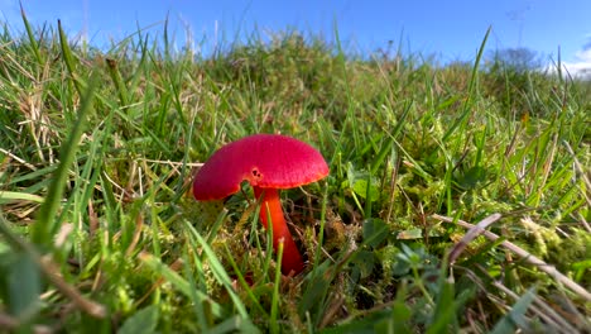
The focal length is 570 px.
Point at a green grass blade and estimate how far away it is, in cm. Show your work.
Pixel: (62, 173)
Opposite edges: (38, 243), (94, 79)
Apparent span = √((94 - 38)² + (243 - 79)²) = 173 px
True span ≈ 3.5 cm
Depth = focal length × true span / apparent span = 570 × 3.5 / 173 = 11.5 cm
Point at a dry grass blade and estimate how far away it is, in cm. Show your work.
Pixel: (471, 237)
Opposite edges: (450, 257), (499, 214)
Apparent span = √((499 - 450)² + (257 - 214)²) = 65 px
True span ≈ 1.7 cm
Depth = focal length × true span / apparent span = 570 × 1.7 / 65 = 14.9 cm
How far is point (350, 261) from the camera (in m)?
0.172
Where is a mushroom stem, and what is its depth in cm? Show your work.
Pixel: (279, 229)
Opposite edges: (263, 189), (296, 272)
Apparent span = √((296 - 263)² + (272 - 189)²) = 89 px
True span ≈ 3.0 cm
Depth = focal length × true span / apparent span = 570 × 3.0 / 89 = 19.2 cm
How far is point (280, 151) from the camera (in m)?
0.173
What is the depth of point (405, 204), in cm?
21.3
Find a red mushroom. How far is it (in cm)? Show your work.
Pixel: (264, 180)
Opposite edges: (224, 146), (303, 265)
Apparent span = √((303 - 224)² + (265 - 146)²) = 143 px
True span ≈ 4.3 cm
Depth = focal length × true span / apparent span = 570 × 4.3 / 143 = 17.1 cm
